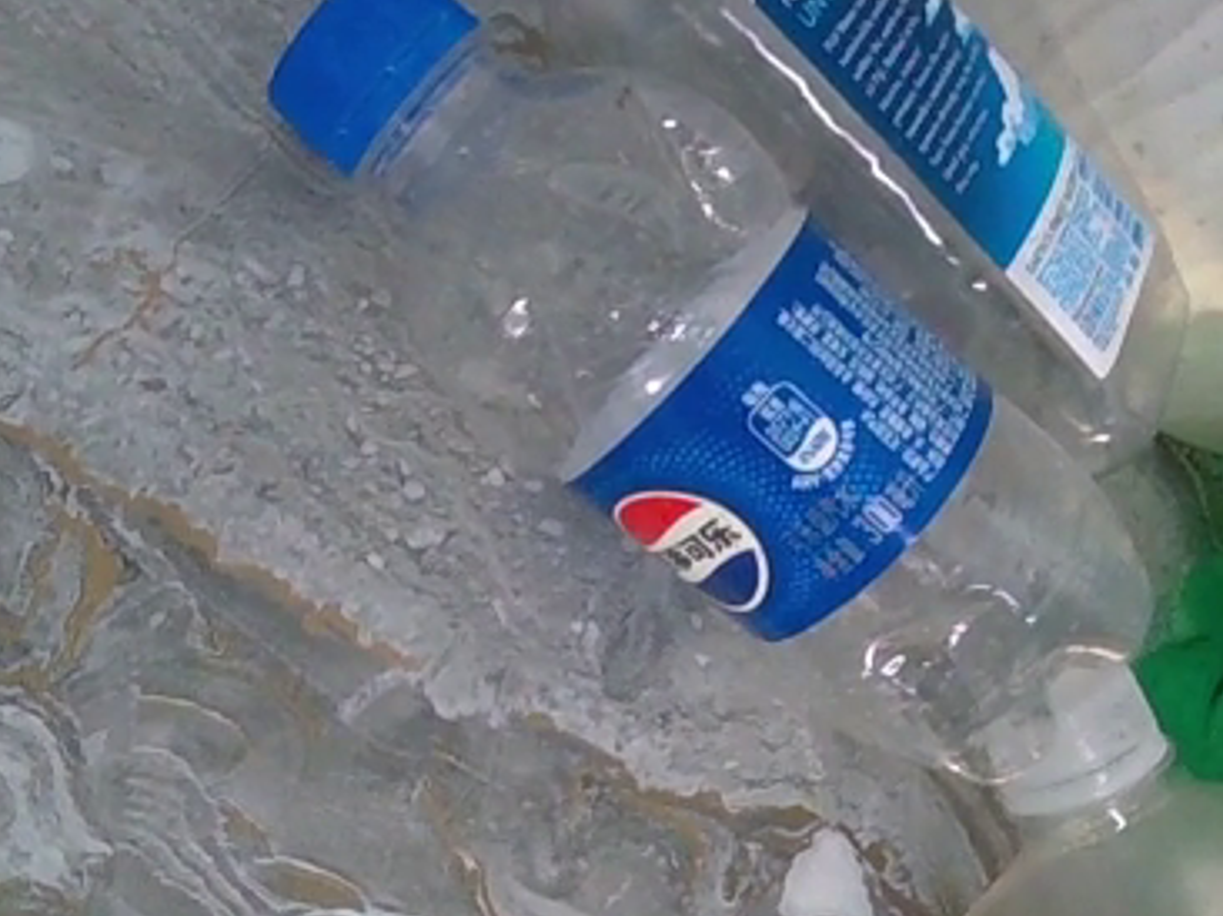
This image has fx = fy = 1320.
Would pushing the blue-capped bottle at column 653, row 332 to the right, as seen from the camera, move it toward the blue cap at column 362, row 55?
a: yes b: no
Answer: b
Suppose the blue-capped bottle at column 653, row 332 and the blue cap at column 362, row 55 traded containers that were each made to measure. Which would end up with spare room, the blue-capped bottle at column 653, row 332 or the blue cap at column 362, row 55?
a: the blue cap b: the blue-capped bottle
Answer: a
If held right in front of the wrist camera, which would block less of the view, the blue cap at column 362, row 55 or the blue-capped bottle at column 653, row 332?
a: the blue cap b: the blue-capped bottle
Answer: a
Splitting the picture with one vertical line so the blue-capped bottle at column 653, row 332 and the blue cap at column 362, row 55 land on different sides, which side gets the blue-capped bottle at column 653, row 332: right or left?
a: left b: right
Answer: b
